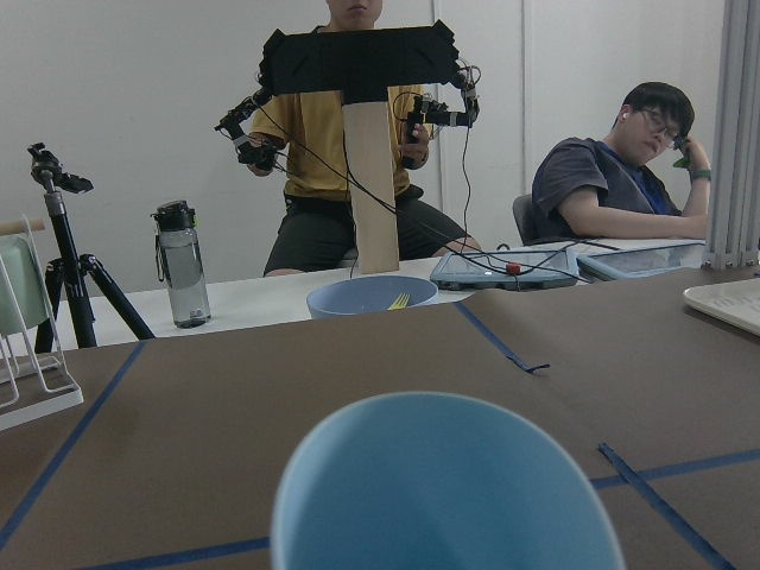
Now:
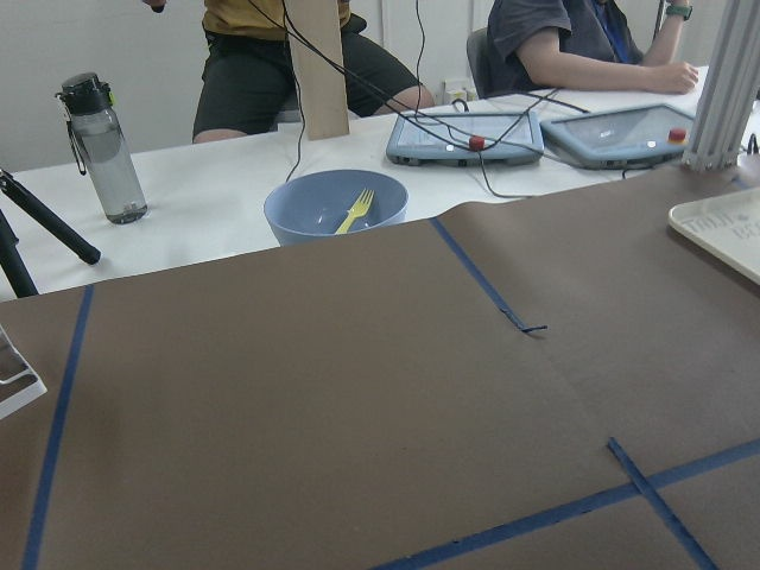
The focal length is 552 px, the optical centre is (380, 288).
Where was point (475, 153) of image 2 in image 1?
[512, 277]
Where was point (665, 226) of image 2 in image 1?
[682, 305]
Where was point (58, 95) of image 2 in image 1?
[153, 215]
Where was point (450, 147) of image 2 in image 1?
[489, 272]
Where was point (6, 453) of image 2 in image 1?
[36, 440]
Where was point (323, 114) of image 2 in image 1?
[376, 252]
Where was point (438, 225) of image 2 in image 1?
[460, 305]
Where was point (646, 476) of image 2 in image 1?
[636, 471]
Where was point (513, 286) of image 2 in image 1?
[523, 342]
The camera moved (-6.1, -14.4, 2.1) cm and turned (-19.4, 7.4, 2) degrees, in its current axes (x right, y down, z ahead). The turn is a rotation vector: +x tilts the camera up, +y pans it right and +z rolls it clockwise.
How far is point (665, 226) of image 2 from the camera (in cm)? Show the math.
Same point in image 1: (682, 305)
Lens distortion: small
With the camera's turn undone = (682, 305) rotated by (19.4, -7.4, -2) degrees = (604, 108)
Shift in y = 108 - 226 = -118 px
Pixels from centre = 108 - 288 = -180 px
Depth = (focal length * move down - pixels from centre * move ahead) / shift = (552 * (-14.4) - (-180) * 2.1) / (-118) = (-7948.8 - (-378)) / (-118) = -7570.8 / (-118) = 64.2 cm
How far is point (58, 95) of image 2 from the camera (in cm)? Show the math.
Same point in image 1: (153, 215)
Lens distortion: small
With the camera's turn undone = (153, 215) rotated by (19.4, -7.4, -2) degrees = (25, 5)
Shift in y = 5 - 95 = -90 px
Pixels from centre = 5 - 288 = -283 px
Depth = (focal length * move down - pixels from centre * move ahead) / shift = (552 * (-14.4) - (-283) * 2.1) / (-90) = (-7948.8 - (-594.3)) / (-90) = -7354.5 / (-90) = 81.7 cm
